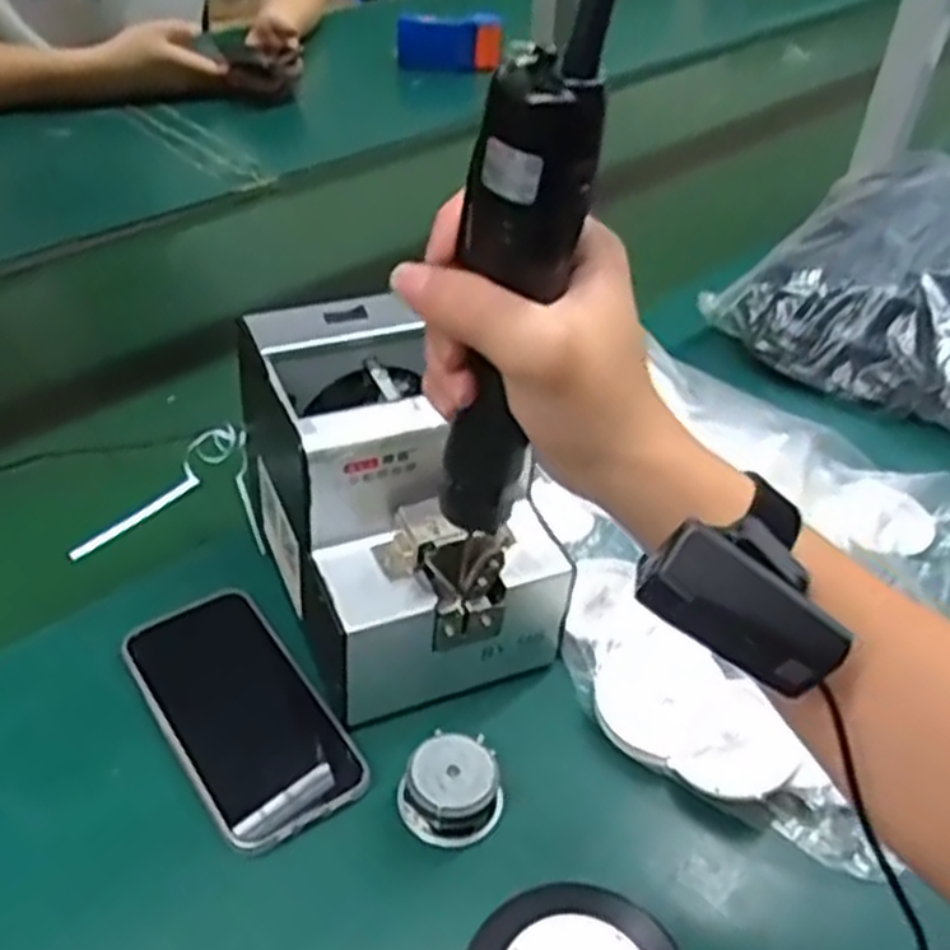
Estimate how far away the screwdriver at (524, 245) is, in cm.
39.9
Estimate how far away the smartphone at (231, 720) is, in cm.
50.6
